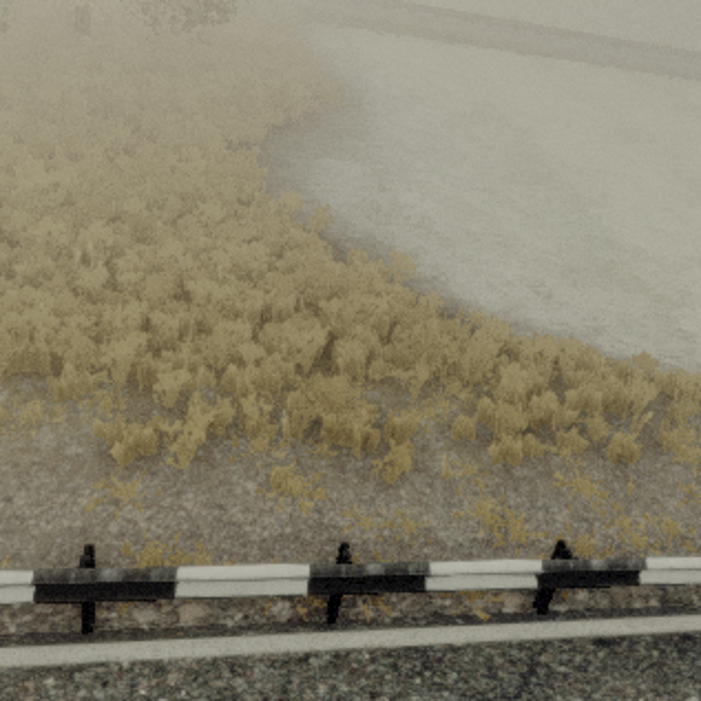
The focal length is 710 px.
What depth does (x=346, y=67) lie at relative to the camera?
24694mm

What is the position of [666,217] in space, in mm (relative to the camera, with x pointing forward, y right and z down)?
(17769, 8374, -3511)

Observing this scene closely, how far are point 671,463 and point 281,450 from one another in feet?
16.3

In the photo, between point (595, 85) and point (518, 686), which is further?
point (595, 85)

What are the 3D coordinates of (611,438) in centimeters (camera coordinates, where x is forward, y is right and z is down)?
(943, 346, 111)

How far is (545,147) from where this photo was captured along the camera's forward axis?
68.9 ft

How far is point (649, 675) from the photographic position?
6.63 metres

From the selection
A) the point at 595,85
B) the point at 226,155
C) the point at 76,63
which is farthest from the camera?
the point at 595,85

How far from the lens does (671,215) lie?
17970mm

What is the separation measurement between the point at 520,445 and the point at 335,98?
1523cm

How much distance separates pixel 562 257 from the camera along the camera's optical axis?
1468 cm

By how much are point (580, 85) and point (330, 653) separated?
30591 millimetres

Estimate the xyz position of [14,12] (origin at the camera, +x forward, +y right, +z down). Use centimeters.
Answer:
(2090, -1020, -1032)

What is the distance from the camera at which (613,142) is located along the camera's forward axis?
23.0m

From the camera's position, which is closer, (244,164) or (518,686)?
(518,686)

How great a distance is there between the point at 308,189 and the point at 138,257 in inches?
206

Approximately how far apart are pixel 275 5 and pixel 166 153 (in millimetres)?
20895

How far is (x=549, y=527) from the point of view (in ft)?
26.5

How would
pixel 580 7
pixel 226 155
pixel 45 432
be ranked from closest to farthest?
pixel 45 432 → pixel 226 155 → pixel 580 7

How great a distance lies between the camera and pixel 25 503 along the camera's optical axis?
7.50 m

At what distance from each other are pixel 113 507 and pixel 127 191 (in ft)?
22.3

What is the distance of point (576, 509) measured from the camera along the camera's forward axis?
8.34m

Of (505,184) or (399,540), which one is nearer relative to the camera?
(399,540)
